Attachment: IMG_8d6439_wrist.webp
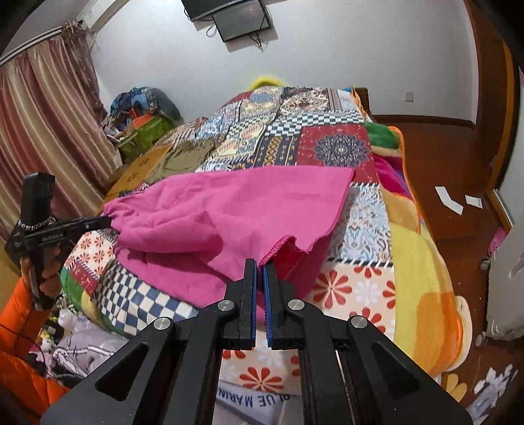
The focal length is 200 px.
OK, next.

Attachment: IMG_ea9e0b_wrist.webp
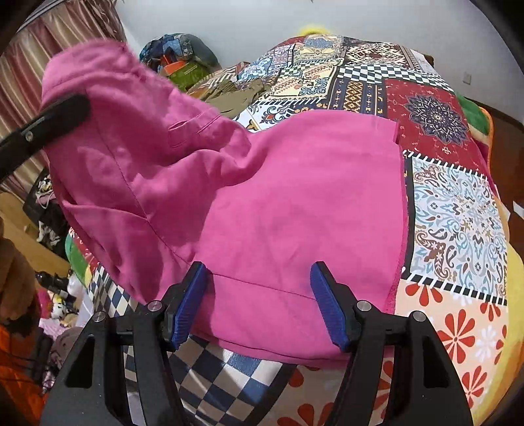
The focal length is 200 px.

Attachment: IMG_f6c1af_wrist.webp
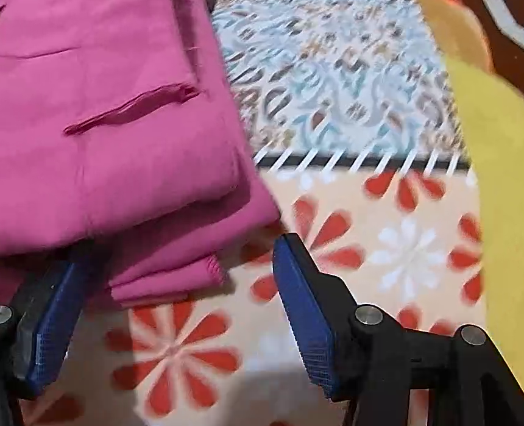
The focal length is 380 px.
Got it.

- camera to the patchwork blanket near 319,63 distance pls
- About 16 cm
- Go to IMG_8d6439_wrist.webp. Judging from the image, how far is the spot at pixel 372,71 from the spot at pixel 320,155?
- About 147 cm
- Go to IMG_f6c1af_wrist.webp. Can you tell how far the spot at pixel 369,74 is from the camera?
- About 16 cm
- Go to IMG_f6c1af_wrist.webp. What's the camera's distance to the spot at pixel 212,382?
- About 11 cm
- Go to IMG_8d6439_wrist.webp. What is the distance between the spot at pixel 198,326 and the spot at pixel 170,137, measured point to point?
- About 135 cm
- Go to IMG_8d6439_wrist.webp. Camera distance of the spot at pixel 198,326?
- About 6 cm
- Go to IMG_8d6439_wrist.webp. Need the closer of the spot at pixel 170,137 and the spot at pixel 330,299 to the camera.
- The spot at pixel 330,299
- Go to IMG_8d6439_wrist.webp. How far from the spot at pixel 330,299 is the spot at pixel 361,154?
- About 30 cm
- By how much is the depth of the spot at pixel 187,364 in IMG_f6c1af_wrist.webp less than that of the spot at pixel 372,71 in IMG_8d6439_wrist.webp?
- 97 cm
